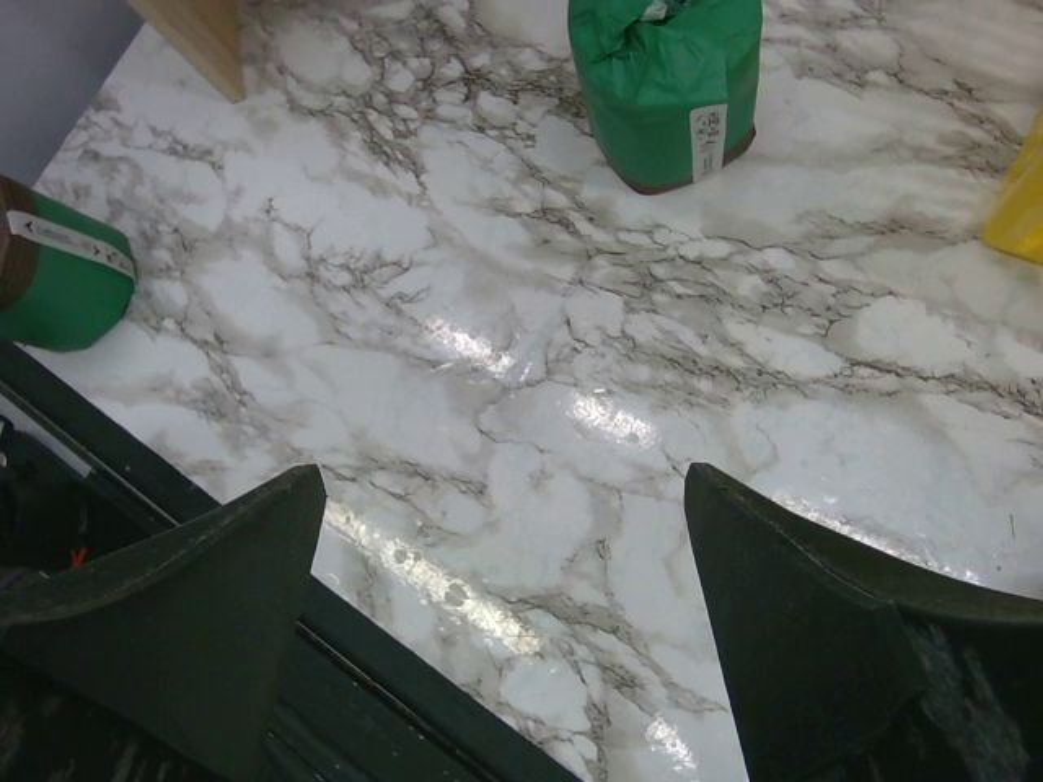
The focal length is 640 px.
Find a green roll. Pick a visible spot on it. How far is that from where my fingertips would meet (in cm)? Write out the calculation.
Where the fingertips would meet: pixel (499, 479), depth ~ 14.9 cm
Green roll: pixel (67, 264), depth ~ 47.4 cm
Forward = object depth - fingertip depth = 47.4 - 14.9 = 32.5 cm
Right of the fingertips ~ -33.8 cm
Down from the fingertips ~ -11.7 cm
Straight-line distance = sqrt(forward**2 + right**2 + down**2) = sqrt(32.5**2 + (-33.8)**2 + (-11.7)**2) = 48.3 cm
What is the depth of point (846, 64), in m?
0.44
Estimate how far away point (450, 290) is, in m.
0.47
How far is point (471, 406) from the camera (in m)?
0.45
